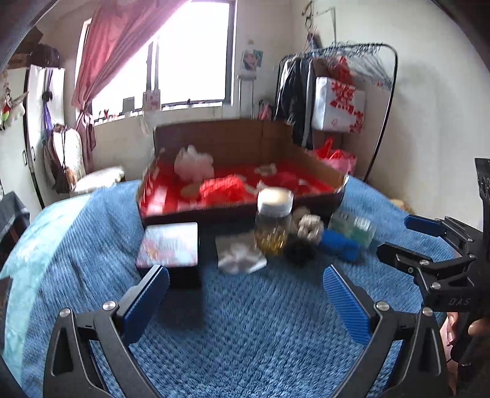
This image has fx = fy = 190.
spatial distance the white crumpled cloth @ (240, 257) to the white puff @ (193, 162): 24.3 cm
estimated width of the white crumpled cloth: 5.4 cm
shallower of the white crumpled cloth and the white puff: The white crumpled cloth
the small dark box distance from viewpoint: 19.0 cm
